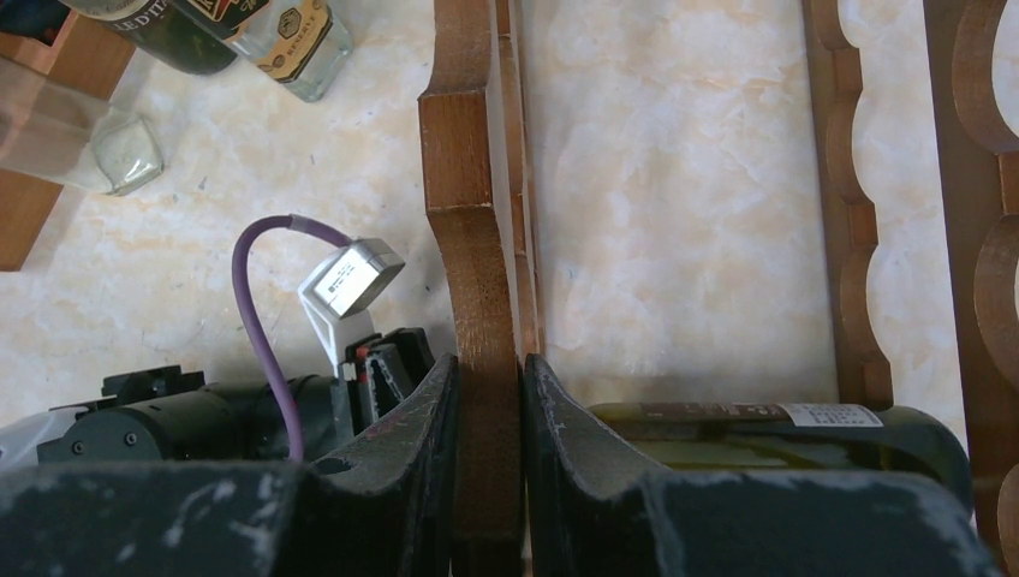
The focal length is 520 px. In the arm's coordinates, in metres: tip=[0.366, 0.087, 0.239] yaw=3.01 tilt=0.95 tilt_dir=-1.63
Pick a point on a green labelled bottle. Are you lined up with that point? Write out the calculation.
Green labelled bottle: at (695, 435)
Spot straight below the gripper: (496, 363)
Gap right in the image ~ 0.080 m
Gap up in the image ~ -0.037 m
Image right, in the arm's axes = (cos(yaw), sin(yaw)) = (cos(3.01), sin(3.01)) = (-0.991, 0.131)
Image up, in the arm's axes = (-sin(yaw), cos(yaw)) = (-0.131, -0.991)
Move = gap right * image right + gap up * image up = 0.080 * (-0.991, 0.131) + (-0.037) * (-0.131, -0.991) = (-0.074, 0.047) m
Target = tip + move = (0.366, 0.087) + (-0.074, 0.047) = (0.292, 0.134) m
Length of the move = sqrt((-0.074)**2 + 0.047**2) = 0.088 m
Lined up (within 0.02 m)? 0.088 >= 0.02, so no
